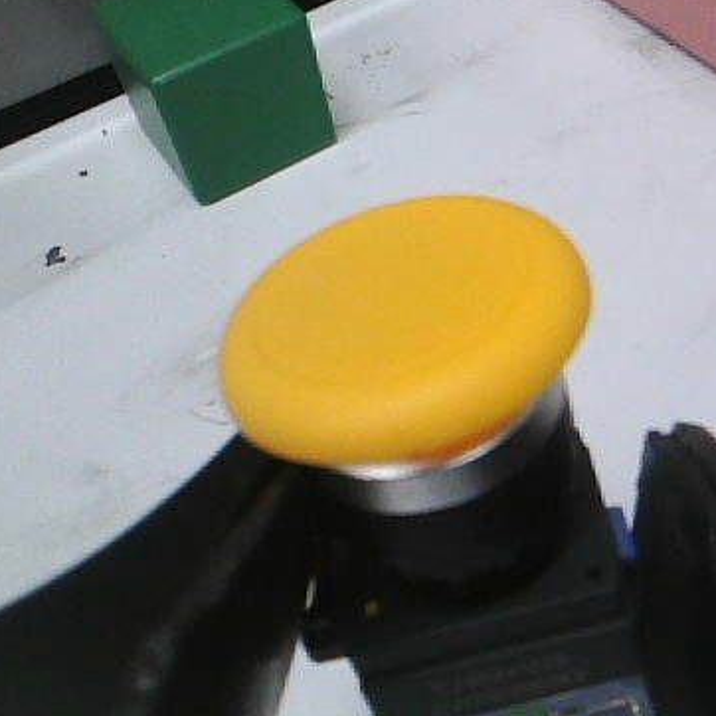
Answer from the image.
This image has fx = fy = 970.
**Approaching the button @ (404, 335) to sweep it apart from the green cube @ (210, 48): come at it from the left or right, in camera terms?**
Left.

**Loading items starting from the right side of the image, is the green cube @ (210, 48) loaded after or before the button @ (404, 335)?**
After.

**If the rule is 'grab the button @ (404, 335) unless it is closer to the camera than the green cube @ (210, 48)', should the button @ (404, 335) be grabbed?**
No.

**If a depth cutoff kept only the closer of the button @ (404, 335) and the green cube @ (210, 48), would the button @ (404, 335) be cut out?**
No.

